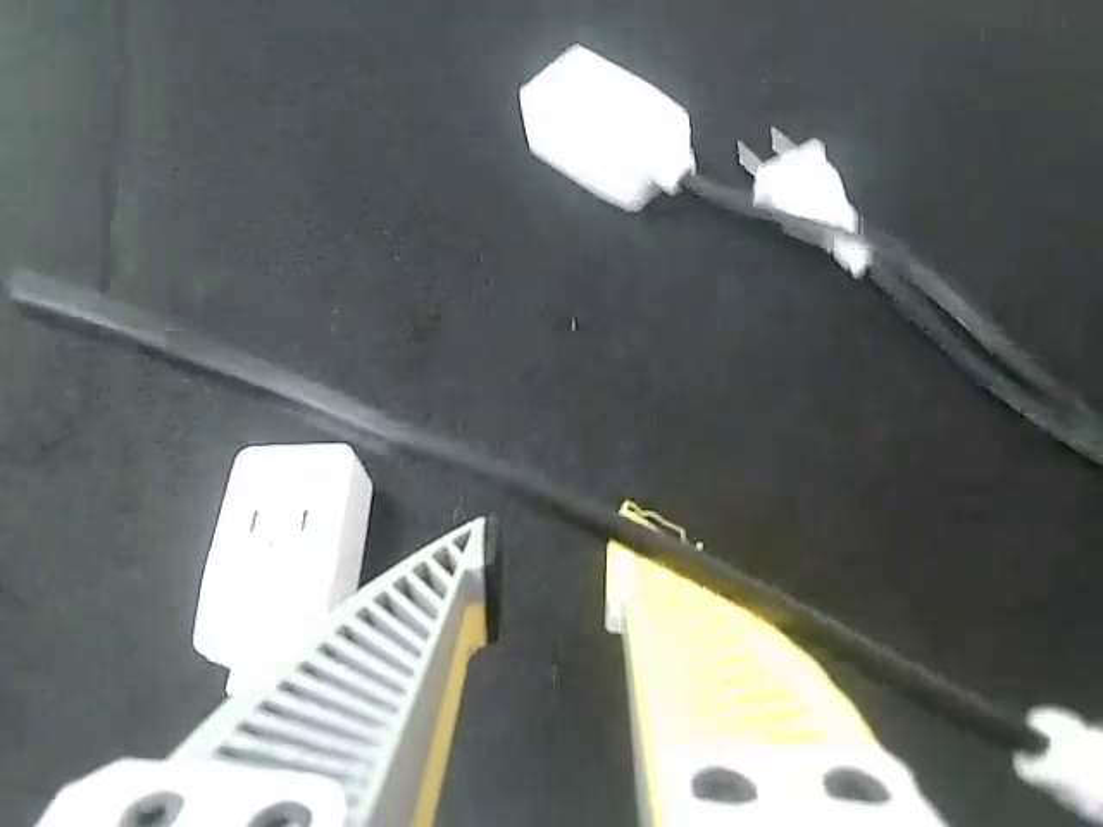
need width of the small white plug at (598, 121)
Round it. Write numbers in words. four centimetres
